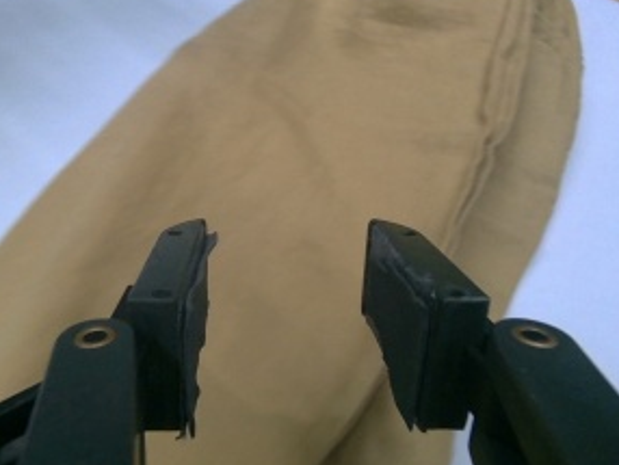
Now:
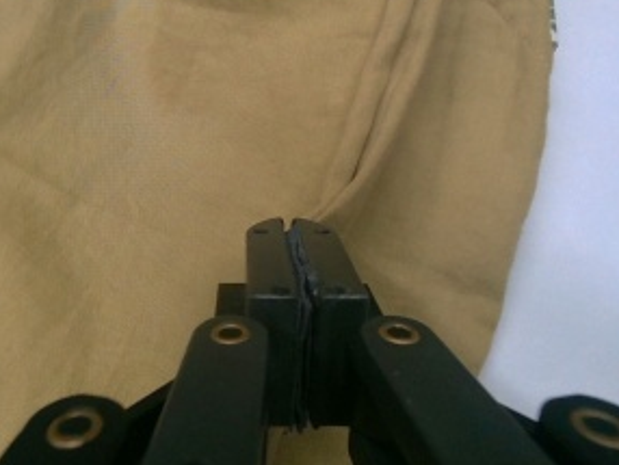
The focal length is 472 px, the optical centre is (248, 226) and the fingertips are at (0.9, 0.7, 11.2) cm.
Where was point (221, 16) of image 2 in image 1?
[396, 28]
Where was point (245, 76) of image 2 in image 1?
[409, 59]
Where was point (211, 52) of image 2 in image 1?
[387, 47]
